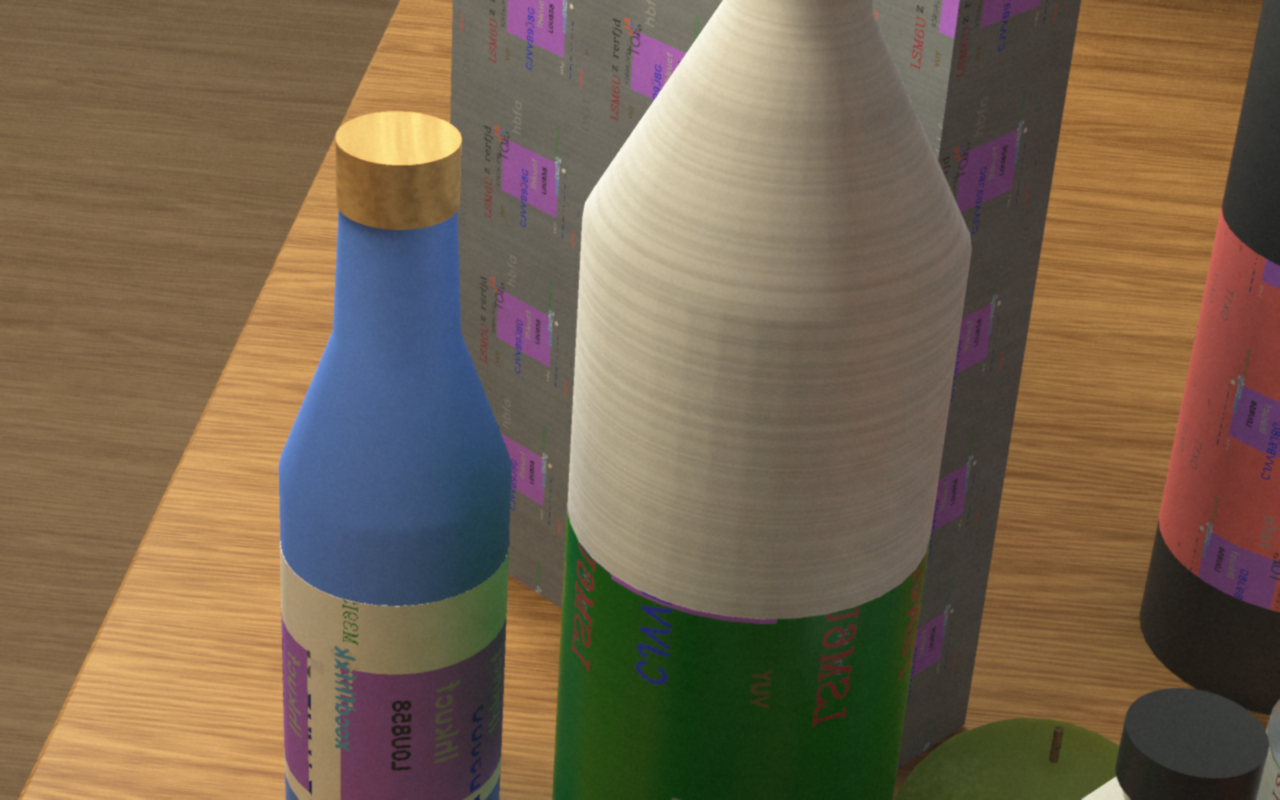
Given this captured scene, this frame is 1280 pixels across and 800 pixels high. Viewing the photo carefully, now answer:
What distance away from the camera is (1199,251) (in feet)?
3.52

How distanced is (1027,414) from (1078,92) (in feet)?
1.05

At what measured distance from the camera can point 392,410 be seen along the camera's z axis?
60.2cm

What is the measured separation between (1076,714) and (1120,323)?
269 mm

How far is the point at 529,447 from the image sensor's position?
799 mm

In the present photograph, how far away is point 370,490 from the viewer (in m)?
0.61

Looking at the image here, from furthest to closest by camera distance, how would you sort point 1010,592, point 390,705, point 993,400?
point 1010,592 → point 993,400 → point 390,705

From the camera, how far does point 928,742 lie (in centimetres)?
76.3

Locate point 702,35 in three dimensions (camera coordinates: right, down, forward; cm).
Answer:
(1.4, -7.9, 53.0)

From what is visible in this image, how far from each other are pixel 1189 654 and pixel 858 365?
0.32 meters

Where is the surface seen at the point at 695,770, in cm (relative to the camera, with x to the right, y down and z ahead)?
(1.3, 8.8, 58.0)

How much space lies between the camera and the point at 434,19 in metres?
1.25

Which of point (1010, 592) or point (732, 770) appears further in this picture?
point (1010, 592)

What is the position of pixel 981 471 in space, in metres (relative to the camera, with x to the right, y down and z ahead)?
(0.100, 0.021, 0.716)

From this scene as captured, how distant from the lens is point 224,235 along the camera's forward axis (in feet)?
8.69

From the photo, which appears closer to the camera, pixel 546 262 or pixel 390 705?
pixel 390 705

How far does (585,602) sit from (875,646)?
0.07 metres

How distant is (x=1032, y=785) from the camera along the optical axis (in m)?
0.64

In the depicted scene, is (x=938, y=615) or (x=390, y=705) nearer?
(x=390, y=705)

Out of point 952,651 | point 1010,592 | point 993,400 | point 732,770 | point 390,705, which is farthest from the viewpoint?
point 1010,592

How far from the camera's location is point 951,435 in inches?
27.37

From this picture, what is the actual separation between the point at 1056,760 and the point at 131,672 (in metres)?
0.30

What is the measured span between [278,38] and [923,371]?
2.67 m
